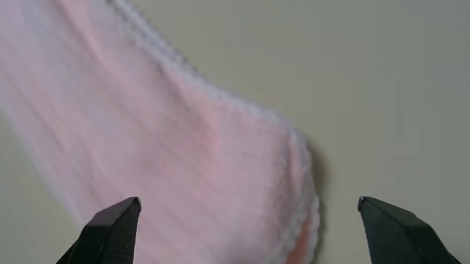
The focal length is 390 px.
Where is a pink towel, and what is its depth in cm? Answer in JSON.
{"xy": [116, 119], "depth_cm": 27.4}
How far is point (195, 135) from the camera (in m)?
0.251
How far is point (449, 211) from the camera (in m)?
0.199
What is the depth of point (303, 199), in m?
0.217
